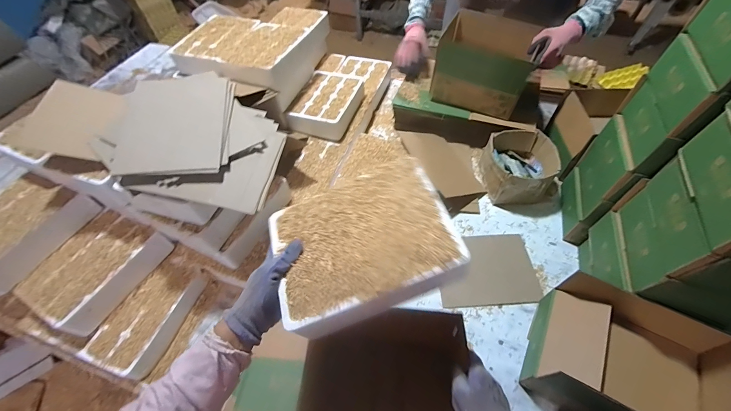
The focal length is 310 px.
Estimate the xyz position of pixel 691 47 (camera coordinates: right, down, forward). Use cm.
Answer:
(55.5, -26.8, 52.6)

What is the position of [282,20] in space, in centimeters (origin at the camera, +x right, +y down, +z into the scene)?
(-30.3, -67.0, 112.5)

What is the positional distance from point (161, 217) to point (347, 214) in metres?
0.455

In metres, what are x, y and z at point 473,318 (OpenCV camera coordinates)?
(0.247, 0.258, 0.706)

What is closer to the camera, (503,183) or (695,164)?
(695,164)

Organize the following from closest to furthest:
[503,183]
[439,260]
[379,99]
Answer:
[439,260] < [503,183] < [379,99]

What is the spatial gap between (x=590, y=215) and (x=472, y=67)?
0.630 metres

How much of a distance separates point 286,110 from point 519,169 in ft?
2.302

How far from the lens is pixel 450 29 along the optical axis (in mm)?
963

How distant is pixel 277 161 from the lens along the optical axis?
2.030ft

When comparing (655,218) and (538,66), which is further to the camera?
(538,66)

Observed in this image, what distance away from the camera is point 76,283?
63.9cm

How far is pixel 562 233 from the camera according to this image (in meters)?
0.828

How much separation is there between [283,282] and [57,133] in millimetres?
655

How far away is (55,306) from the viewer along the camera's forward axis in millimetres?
613

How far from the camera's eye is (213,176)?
0.576 m

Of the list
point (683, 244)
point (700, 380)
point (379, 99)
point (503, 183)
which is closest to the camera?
point (683, 244)

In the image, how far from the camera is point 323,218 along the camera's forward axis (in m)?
0.445

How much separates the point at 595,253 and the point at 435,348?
0.418 metres

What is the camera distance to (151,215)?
2.140ft

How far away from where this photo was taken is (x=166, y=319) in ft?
2.184

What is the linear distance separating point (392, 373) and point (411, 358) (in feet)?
0.157

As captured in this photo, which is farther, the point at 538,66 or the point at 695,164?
the point at 538,66
